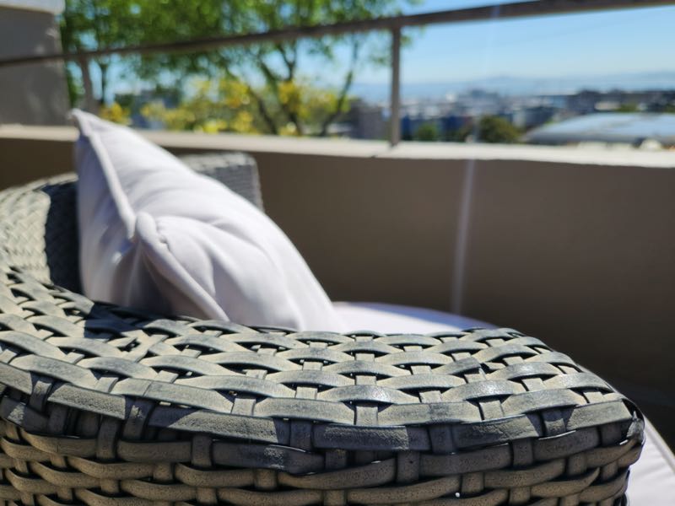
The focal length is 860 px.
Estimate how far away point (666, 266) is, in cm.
196.5
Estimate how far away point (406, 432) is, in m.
1.142
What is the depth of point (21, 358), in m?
1.203
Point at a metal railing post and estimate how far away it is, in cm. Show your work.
Location: (395, 88)
Endpoints: (394, 145), (396, 27)
Size in pixels = sqrt((396 - 394)**2 + (145 - 27)**2) = 118 px
Actual size ~ 30.5 cm
Depth = focal length * actual size / size in pixels = 860 * 30.5 / 118 = 222.3 cm
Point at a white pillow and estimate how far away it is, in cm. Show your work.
Location: (184, 239)
Endpoints: (78, 174), (341, 328)
Size in pixels = sqrt((341 - 78)**2 + (328 - 174)**2) = 305 px
Actual size ~ 49.0 cm
Depth = focal length * actual size / size in pixels = 860 * 49.0 / 305 = 138.2 cm
